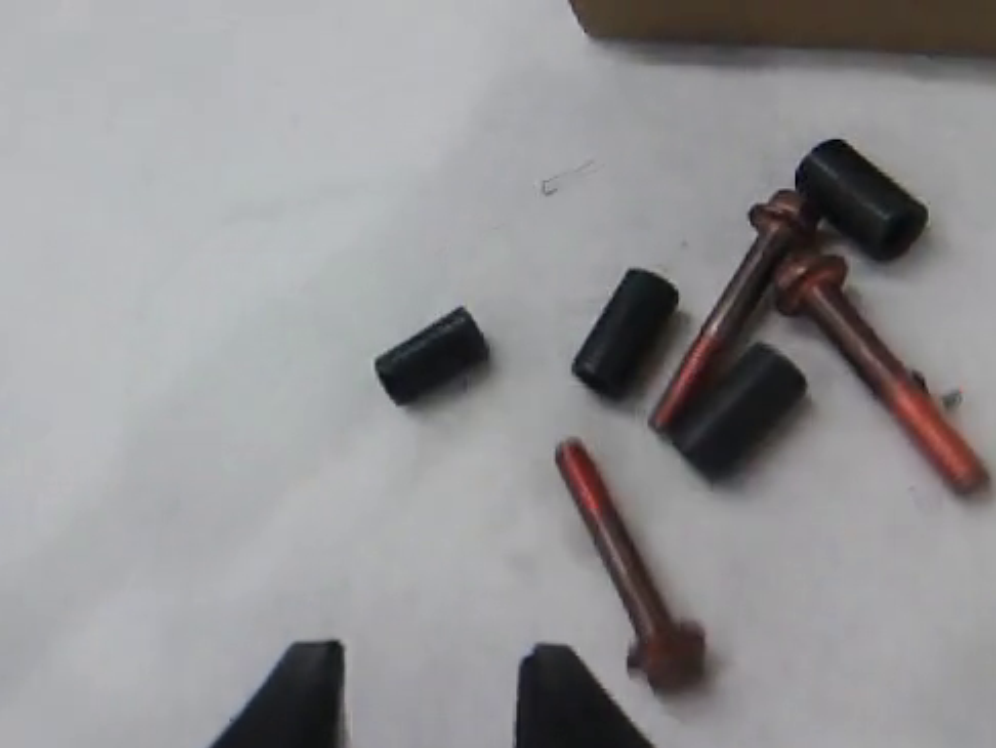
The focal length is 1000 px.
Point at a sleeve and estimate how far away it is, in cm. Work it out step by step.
Location: (431, 355)
Edges: (384, 386), (479, 329)
Apparent size = sqrt((479 - 384)**2 + (386 - 329)**2) = 111 px
Actual size ~ 3.5 cm
Distance from the camera = focal length * actual size / apparent size = 1000 * 3.5 / 111 = 31.5 cm
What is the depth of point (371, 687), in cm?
29.3
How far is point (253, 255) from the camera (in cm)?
40.4
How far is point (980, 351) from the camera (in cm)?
25.1
